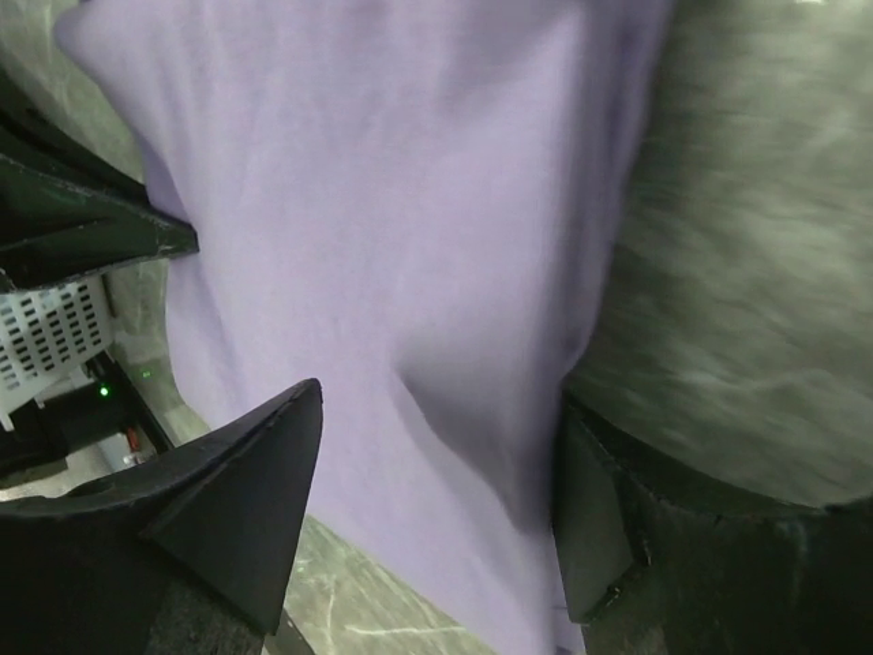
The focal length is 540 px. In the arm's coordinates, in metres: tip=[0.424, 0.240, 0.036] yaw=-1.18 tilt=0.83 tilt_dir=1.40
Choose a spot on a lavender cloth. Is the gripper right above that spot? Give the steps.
Lavender cloth: pixel (396, 173)
Spot straight below the gripper: (446, 380)
Error right in the image ≈ -0.022 m
Error up in the image ≈ 0.054 m
Image right, in the arm's axes = (cos(yaw), sin(yaw)) = (cos(-1.18), sin(-1.18)) = (0.381, -0.925)
Image up, in the arm's axes = (-sin(yaw), cos(yaw)) = (0.925, 0.381)
Move = error right * image right + error up * image up = -0.022 * (0.381, -0.925) + 0.054 * (0.925, 0.381) = (0.042, 0.041) m
New position = tip + move = (0.424, 0.240) + (0.042, 0.041) = (0.466, 0.281) m
Distance to move = sqrt(0.042^2 + 0.041^2) = 0.059 m
Lined up (within 0.02 m)? 0.059 >= 0.02, so no
